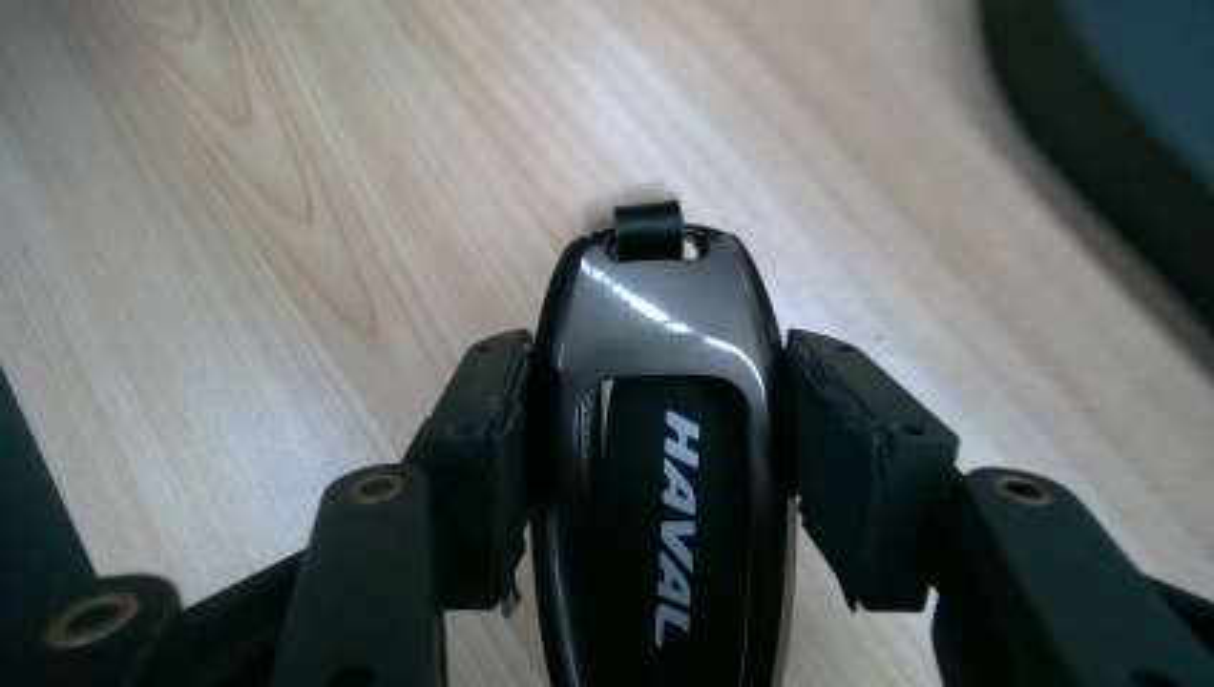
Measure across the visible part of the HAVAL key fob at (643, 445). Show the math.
Actual size ≈ 3.2 cm
Edges: (534, 448), (771, 442)
Size in the image = √((771 - 534)² + (448 - 442)²) = 237 px
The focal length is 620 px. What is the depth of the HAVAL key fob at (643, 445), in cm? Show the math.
Distance = focal length · actual size / size in the image = 620 · 3.2 / 237 = 8.4 cm
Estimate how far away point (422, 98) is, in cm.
17.9
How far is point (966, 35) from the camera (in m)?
0.164
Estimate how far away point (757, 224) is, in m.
0.161
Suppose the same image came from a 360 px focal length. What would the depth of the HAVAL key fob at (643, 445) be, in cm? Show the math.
Distance = focal length · actual size / size in the image = 360 · 3.2 / 237 = 4.9 cm
